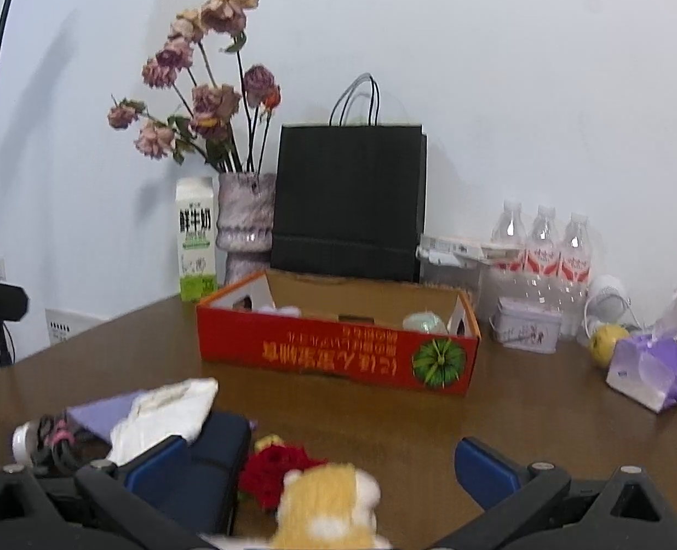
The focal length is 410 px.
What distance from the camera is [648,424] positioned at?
0.356 meters

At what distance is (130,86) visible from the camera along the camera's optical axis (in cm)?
89.6

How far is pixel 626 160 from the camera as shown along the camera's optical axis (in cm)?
58.7

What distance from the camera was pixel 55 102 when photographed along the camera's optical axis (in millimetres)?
1001

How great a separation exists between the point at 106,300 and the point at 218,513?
3.408 feet

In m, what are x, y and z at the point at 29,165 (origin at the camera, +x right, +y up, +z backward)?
(-1.054, 0.437, -1.087)

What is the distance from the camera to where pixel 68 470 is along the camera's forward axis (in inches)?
9.13

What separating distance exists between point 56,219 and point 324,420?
1185 mm

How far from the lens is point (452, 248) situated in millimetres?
614

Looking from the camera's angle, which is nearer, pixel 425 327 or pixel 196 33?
pixel 425 327

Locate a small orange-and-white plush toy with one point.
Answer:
(328, 513)

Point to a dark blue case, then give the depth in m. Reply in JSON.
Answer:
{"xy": [208, 469], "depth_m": 0.234}

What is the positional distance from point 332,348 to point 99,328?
0.401 meters

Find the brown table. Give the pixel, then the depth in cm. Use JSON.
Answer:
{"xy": [432, 425], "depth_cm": 36.1}

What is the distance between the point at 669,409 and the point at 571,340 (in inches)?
9.85

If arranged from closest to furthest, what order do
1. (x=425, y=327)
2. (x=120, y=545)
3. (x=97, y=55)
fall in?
1. (x=120, y=545)
2. (x=425, y=327)
3. (x=97, y=55)

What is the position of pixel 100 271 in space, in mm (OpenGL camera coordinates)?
(-683, 34, -1037)

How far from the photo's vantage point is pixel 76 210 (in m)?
1.031

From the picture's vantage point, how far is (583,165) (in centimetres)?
62.0

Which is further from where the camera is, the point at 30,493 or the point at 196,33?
the point at 196,33
